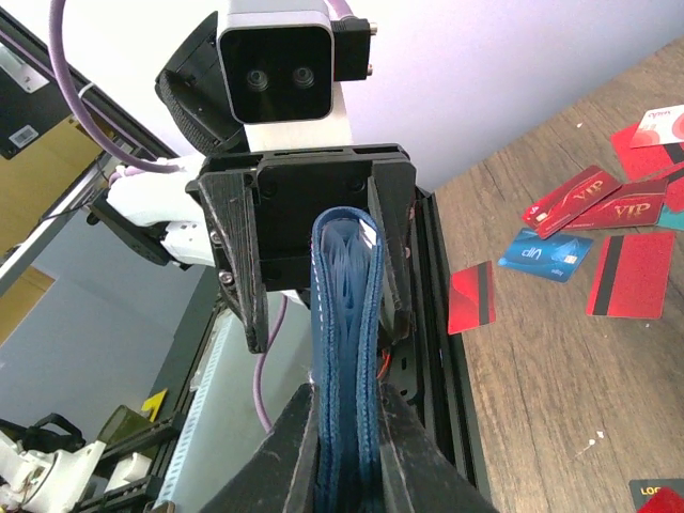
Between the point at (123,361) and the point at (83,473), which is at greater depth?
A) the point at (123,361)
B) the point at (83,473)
A
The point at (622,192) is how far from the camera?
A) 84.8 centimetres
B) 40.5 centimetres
B
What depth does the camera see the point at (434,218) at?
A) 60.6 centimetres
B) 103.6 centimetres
A
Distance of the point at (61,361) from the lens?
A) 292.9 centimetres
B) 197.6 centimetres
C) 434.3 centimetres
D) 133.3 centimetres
A
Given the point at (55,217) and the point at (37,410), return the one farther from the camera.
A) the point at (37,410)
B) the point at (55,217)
A
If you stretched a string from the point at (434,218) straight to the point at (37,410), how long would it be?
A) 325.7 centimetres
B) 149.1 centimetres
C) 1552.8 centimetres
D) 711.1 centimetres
A
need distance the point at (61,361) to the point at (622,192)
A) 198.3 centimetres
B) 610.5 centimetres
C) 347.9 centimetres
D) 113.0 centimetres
C
